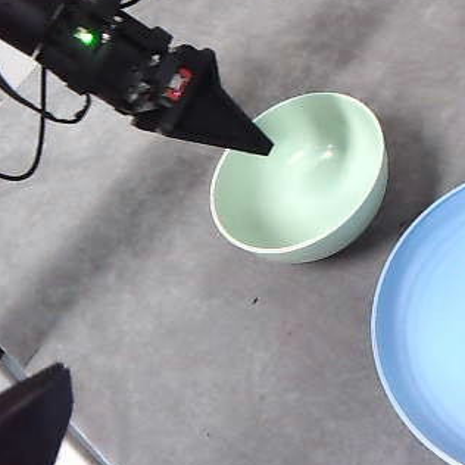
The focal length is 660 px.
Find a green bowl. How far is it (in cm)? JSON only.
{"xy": [292, 205], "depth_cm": 51.0}
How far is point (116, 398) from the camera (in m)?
0.49
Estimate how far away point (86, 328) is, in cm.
54.3
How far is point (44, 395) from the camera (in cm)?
11.3
